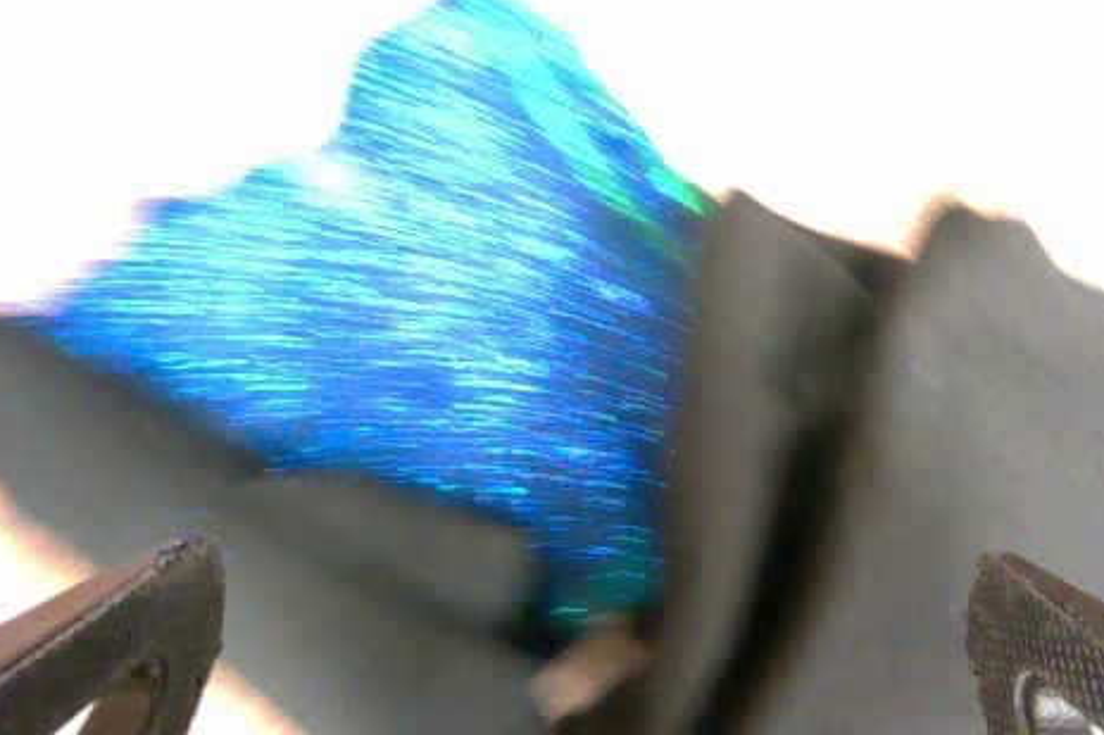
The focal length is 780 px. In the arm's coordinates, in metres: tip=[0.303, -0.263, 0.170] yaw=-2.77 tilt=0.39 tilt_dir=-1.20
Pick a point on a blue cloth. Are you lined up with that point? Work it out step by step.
Blue cloth: at (405, 308)
Going straight down, the gripper lands at: (588, 371)
Offset right in the image ~ -0.063 m
Offset up in the image ~ 0.021 m
Image right, in the arm's axes = (cos(yaw), sin(yaw)) = (cos(-2.77), sin(-2.77)) = (-0.932, -0.363)
Image up, in the arm's axes = (-sin(yaw), cos(yaw)) = (0.363, -0.932)
Move = offset right * image right + offset up * image up = -0.063 * (-0.932, -0.363) + 0.021 * (0.363, -0.932) = (0.066, 0.003) m
Goal = tip + move = (0.303, -0.263) + (0.066, 0.003) = (0.369, -0.260) m
Length of the move = sqrt(0.066**2 + 0.003**2) = 0.066 m
Lined up (within 0.02 m)? 0.066 >= 0.02, so no
